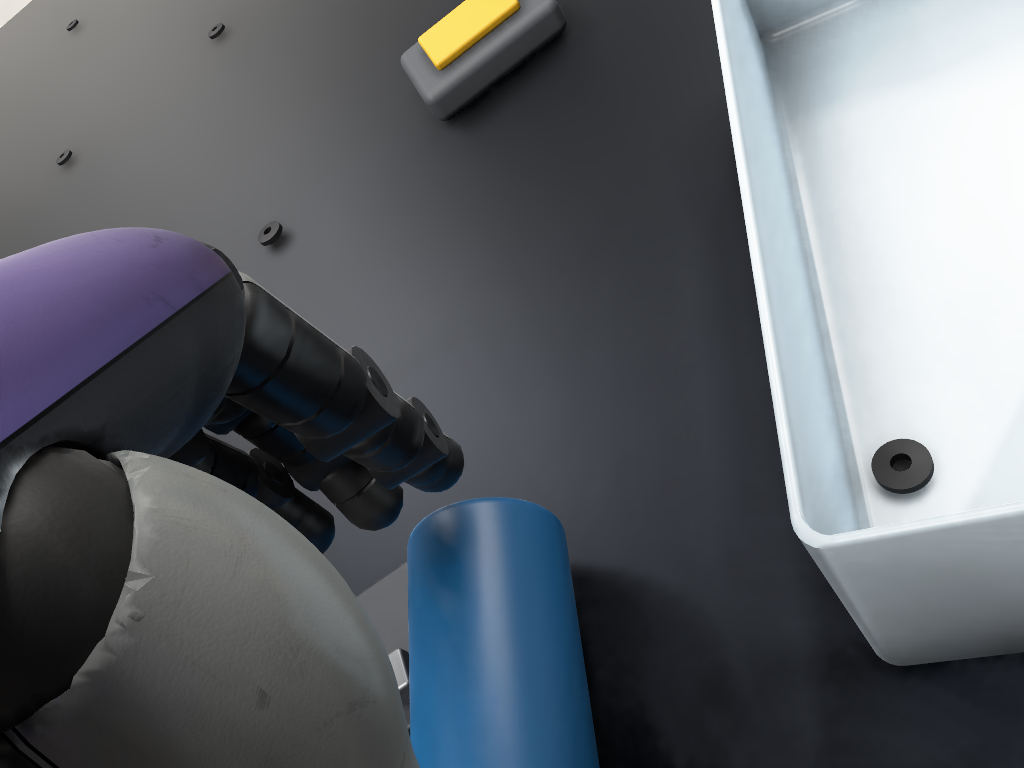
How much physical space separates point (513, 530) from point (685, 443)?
0.10 m

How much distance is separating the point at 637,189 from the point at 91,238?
0.39m

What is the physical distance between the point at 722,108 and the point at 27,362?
1.534ft

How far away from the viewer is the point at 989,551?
23.4 centimetres

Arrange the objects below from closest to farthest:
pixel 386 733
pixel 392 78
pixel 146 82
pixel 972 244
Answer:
pixel 386 733 < pixel 972 244 < pixel 392 78 < pixel 146 82

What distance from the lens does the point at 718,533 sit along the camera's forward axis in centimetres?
37.7

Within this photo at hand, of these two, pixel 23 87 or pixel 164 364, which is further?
pixel 23 87

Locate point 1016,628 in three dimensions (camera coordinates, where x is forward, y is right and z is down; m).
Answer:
(0.277, 0.158, 0.076)

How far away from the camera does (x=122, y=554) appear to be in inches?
4.68

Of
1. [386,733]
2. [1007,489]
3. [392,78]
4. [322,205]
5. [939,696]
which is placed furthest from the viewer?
[392,78]

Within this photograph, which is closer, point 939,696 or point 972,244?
point 939,696

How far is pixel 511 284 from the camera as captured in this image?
0.53 metres

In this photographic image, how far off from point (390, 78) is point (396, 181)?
146mm

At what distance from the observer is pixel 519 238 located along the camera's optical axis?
55.2 cm

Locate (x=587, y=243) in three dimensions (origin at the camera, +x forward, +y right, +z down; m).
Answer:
(0.518, 0.044, -0.082)

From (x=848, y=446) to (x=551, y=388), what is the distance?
0.527ft

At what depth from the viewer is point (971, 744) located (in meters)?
0.29

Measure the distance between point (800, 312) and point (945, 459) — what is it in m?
0.08

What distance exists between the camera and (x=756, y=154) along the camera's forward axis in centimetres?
36.3

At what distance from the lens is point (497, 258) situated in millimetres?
553

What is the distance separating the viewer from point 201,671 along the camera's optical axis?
120 millimetres

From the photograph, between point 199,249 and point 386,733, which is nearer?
point 386,733

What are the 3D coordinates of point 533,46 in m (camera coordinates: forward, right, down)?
(0.650, 0.016, -0.247)
